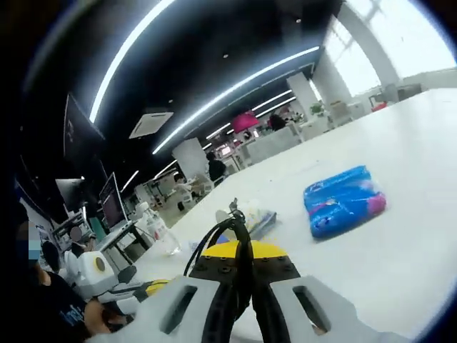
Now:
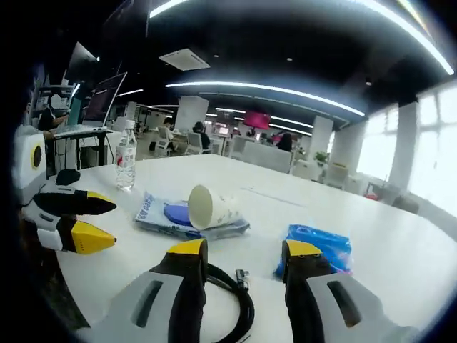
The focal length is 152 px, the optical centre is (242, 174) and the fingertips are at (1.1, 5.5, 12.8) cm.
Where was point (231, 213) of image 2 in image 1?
[253, 214]
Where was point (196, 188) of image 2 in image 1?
[217, 214]
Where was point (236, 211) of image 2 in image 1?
[257, 210]
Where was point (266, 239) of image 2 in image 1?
[299, 214]
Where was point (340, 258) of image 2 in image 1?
[363, 187]
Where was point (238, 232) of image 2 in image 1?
[271, 224]
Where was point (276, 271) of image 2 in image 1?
[315, 235]
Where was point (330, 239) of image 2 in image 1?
[344, 178]
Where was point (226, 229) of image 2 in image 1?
[261, 227]
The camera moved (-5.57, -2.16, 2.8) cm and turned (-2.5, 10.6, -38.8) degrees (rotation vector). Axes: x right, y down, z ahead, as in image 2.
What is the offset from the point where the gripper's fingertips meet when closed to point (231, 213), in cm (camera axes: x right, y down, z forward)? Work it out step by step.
Match in image 1: (253, 214)
Lens distortion: small
Corrected for the turn = (253, 214) rotated by (2.5, -10.6, 38.8) degrees = (201, 197)
Shift in x = 201 - 231 = -30 px
Pixels from centre = 201 - 242 = -41 px
Depth = (focal length * move right - pixels from centre * move ahead) / shift = (152 * (-5.57) - (-41) * 2.8) / (-30) = (-846.64 - (-114.8)) / (-30) = -731.84 / (-30) = 24.4 cm
Right of the camera: about -1.9 cm
Down from the camera: about 6.4 cm
From the fingertips = (right, down, depth) - fingertips = (-1.9, 6.4, 24.4) - (1.1, 5.5, 12.8) = (-3.0, 0.9, 11.6) cm
Between the fingers? no
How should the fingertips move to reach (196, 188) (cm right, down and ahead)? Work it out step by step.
Match in image 1: (217, 214)
Lens distortion: small
Corrected for the turn = (217, 214) rotated by (2.5, -10.6, 38.8) degrees = (170, 174)
Shift in x = 170 - 196 = -26 px
Pixels from centre = 170 - 242 = -72 px
Depth = (focal length * move right - pixels from centre * move ahead) / shift = (152 * (-5.57) - (-72) * 2.8) / (-26) = (-846.64 - (-201.6)) / (-26) = -645.04 / (-26) = 24.8 cm
Right of the camera: about -8.0 cm
Down from the camera: about 2.3 cm
From the fingertips = (right, down, depth) - fingertips = (-8.0, 2.3, 24.8) - (1.1, 5.5, 12.8) = (-9.1, -3.2, 12.0) cm
Between the fingers? no
